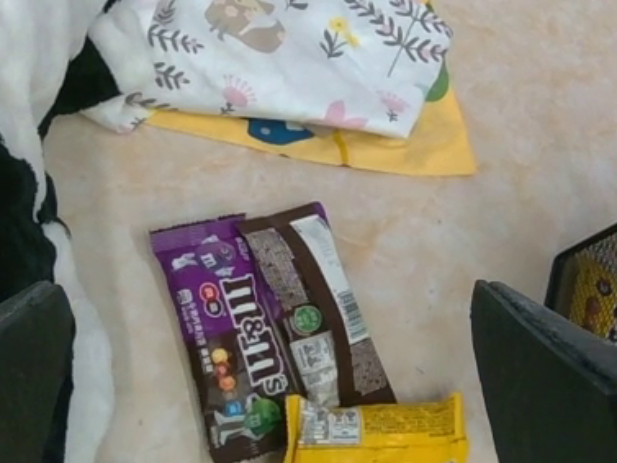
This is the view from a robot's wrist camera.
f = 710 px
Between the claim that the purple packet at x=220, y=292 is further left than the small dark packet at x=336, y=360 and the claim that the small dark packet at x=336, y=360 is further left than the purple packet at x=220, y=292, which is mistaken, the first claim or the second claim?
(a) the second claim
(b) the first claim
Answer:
a
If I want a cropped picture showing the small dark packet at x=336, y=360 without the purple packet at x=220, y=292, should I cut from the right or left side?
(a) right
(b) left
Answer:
b
